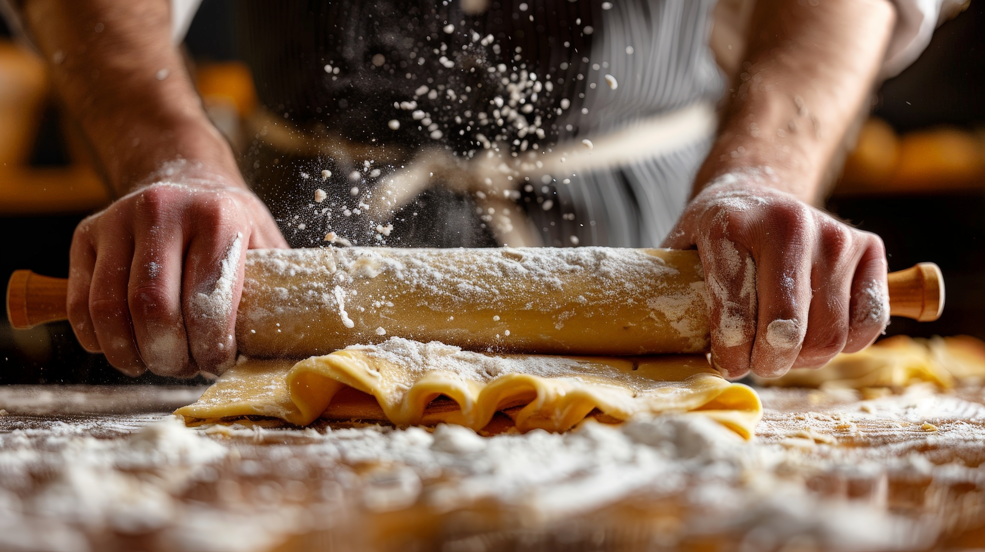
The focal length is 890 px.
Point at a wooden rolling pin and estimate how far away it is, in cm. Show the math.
Pixel: (476, 303)
Edge pixels: (7, 303), (938, 296)
Span in the image = √((938 − 7)² + (303 − 296)²) = 931 px
Real span ≈ 47.4 cm
Distance from the camera = focal length × real span ÷ span in the image = 890 × 47.4 ÷ 931 = 45.3 cm
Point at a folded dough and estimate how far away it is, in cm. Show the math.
Pixel: (476, 388)
Edge pixels: (180, 408), (755, 396)
Span in the image = √((755 − 180)² + (408 − 396)²) = 575 px
Real span ≈ 26.4 cm
Distance from the camera = focal length × real span ÷ span in the image = 890 × 26.4 ÷ 575 = 40.9 cm
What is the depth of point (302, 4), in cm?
61.7
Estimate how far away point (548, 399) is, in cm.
38.0
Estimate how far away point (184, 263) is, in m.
0.44
